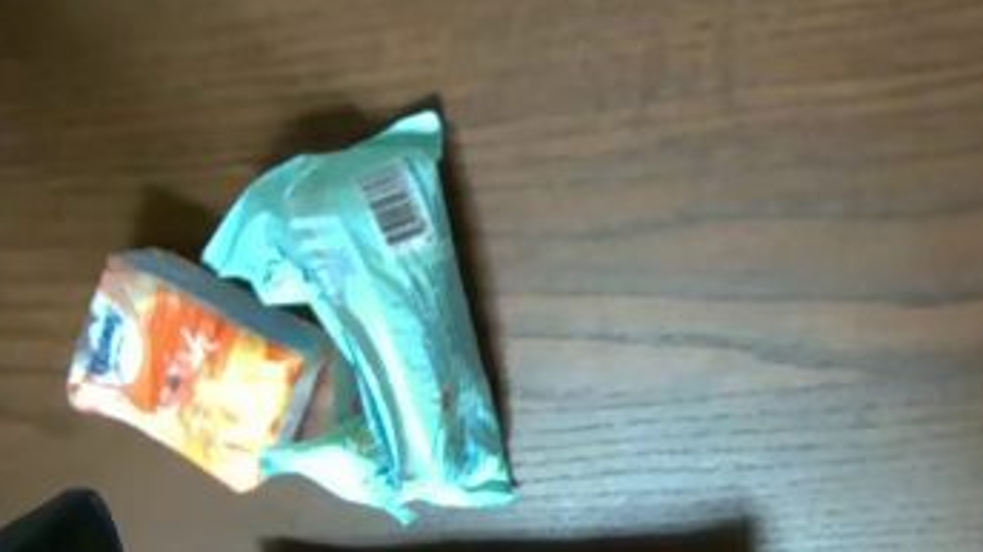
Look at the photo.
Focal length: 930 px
[request] Would taping a card over the left half of the image leave the green packet @ (335, 238) mostly uncovered?
[reply] no
[request] From the camera's view, to sweep the green packet @ (335, 238) away from the gripper, do you sweep to the right?
[reply] no
[request] Would packing the orange packet @ (198, 364) away shrink the tally of items right of the gripper in the camera's view?
[reply] no
